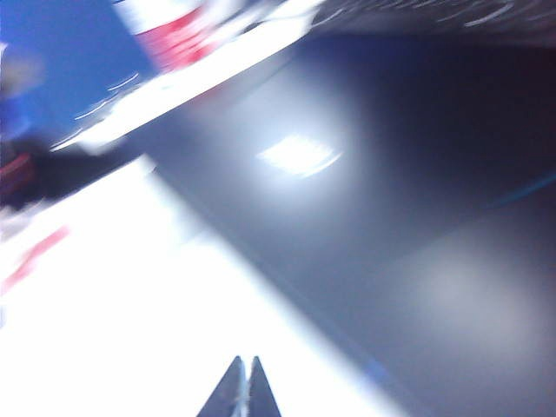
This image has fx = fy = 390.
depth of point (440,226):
8 in
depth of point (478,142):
9 in
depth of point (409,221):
8 in
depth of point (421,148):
9 in
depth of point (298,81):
14 in
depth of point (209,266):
10 in
